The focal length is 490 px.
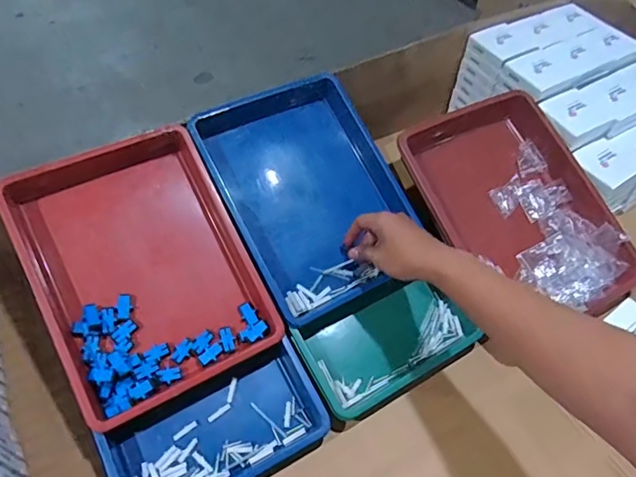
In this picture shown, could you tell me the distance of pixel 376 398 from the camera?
60.3cm

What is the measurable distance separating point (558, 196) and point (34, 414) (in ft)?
2.606

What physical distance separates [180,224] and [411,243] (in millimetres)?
298

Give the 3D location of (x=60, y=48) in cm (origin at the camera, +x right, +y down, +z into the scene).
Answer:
(-128.4, -94.5, 243.8)

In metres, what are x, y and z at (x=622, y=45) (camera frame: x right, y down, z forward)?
(0.520, -0.329, 0.837)

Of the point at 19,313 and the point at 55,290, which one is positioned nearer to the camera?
the point at 55,290

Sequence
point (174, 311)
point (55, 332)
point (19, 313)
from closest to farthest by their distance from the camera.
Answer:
point (55, 332) → point (174, 311) → point (19, 313)

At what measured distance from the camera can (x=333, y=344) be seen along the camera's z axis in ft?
2.124

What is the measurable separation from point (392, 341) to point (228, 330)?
0.220 meters

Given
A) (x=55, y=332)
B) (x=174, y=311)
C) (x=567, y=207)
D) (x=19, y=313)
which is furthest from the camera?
(x=567, y=207)

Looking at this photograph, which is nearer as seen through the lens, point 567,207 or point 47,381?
point 47,381

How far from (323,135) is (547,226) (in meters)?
0.369

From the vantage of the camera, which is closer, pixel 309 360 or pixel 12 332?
pixel 309 360

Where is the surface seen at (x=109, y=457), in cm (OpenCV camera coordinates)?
(-22.4, 23.5, 52.5)

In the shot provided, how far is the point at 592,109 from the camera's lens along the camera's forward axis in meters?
0.774

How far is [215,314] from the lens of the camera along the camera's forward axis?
2.029 feet

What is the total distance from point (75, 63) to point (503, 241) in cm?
236.7

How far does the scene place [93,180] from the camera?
2.027 ft

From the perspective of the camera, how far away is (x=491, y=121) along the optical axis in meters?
0.802

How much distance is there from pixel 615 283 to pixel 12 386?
0.841 metres

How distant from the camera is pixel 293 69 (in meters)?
2.715

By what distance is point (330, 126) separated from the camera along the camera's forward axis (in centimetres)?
74.2

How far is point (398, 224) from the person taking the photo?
1.910 ft
